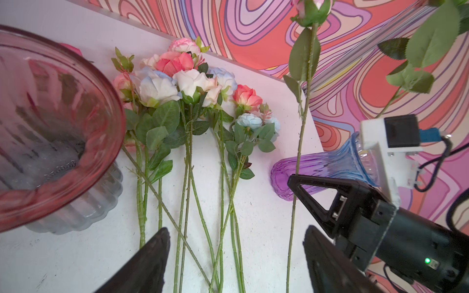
Input: Along the line the hand is pointing, how far ahead of the fingertips does the purple vase located at <347, 163> lie? Tell me briefly.
Output: About 18.8 cm.
Input: how far from the pale pink rose located at <183, 45> are the gripper tips right now
Tell me briefly.
Output: 38.3 cm away.
Input: gripper to the purple vase located at <347, 163>: go left or go right? Tell me briefly.
Output: Right, that's it.
